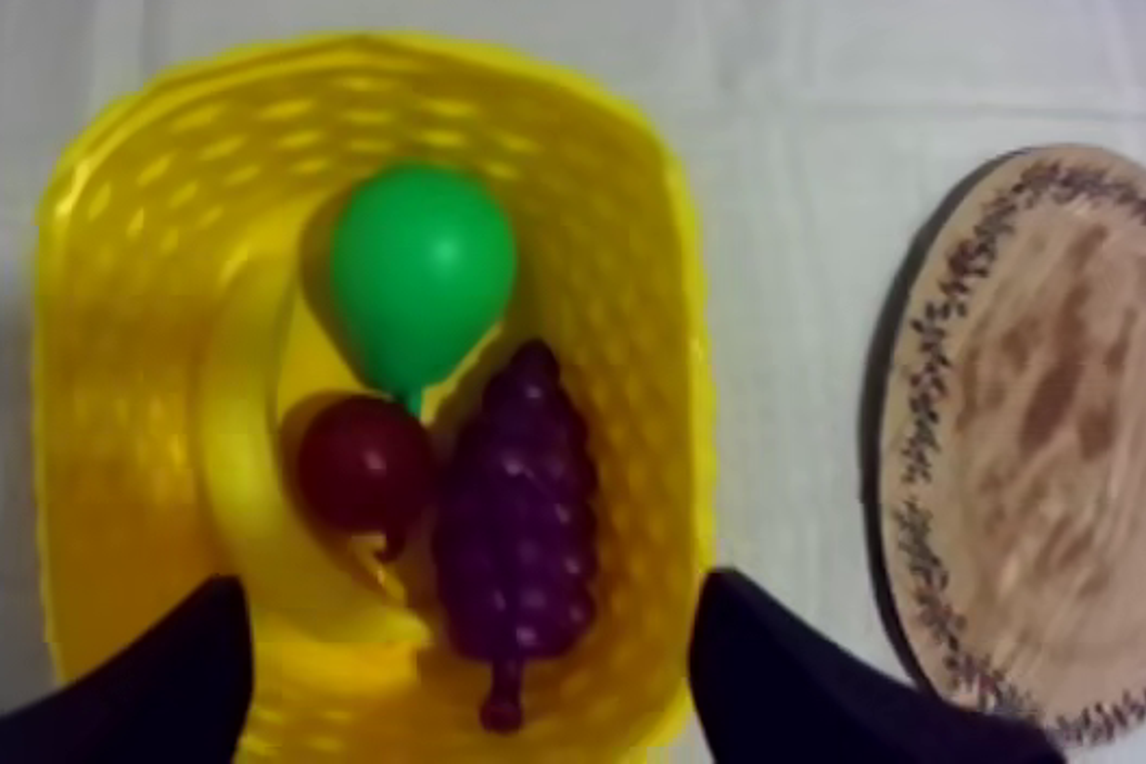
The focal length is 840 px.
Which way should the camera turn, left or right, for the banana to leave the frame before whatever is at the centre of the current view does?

right

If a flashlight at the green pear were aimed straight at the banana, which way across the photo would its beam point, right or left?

left

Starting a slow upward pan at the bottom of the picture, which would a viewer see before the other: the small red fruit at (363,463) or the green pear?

the small red fruit

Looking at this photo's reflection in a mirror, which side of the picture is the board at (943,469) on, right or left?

left

